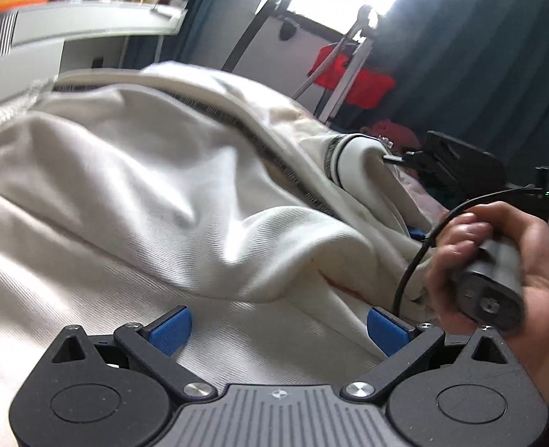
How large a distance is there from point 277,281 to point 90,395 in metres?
0.133

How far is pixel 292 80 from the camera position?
1565mm

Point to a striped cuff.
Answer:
(332, 159)

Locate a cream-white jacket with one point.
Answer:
[148,177]

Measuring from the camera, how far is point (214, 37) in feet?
4.981

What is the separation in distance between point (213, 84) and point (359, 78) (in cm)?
84.1

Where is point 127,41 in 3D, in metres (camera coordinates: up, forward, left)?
(1.295, 1.434, 1.033)

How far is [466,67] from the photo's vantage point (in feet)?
3.687

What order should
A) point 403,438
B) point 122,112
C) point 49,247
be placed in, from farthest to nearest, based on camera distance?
point 122,112, point 49,247, point 403,438

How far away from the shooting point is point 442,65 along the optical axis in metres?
1.178

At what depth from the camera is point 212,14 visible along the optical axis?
1.424 metres

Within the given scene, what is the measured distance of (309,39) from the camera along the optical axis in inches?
55.83

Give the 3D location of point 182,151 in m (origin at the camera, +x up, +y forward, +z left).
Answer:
(0.071, 0.254, 0.089)

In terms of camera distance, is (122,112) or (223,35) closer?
(122,112)

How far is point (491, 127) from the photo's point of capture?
123.6 cm

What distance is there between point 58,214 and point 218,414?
0.552 ft

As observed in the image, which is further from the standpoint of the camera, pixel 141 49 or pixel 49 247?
pixel 141 49

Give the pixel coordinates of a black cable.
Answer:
(420, 253)

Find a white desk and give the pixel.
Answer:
(85,25)

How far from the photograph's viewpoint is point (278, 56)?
1.518 metres

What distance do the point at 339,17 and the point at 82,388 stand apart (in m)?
1.904
